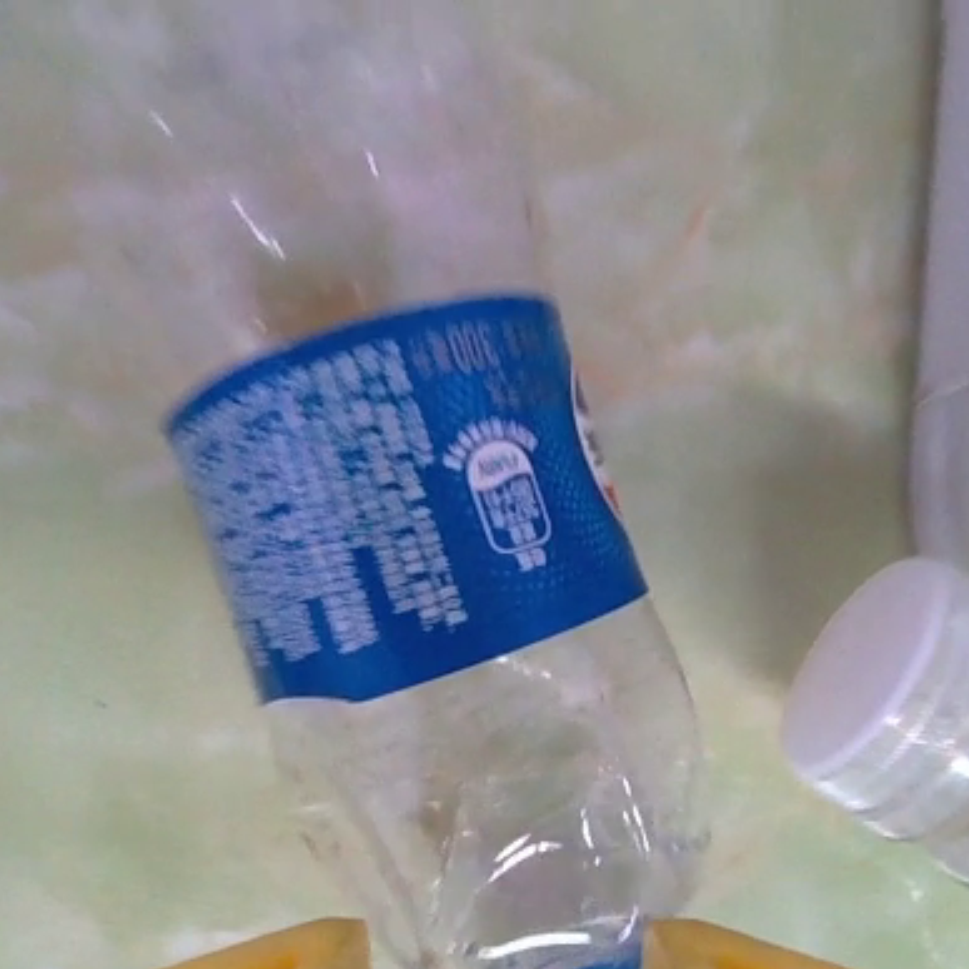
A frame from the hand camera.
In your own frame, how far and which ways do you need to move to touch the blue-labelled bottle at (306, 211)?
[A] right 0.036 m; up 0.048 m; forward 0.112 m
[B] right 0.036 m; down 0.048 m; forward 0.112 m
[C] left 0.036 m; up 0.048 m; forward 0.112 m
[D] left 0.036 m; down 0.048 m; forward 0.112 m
C
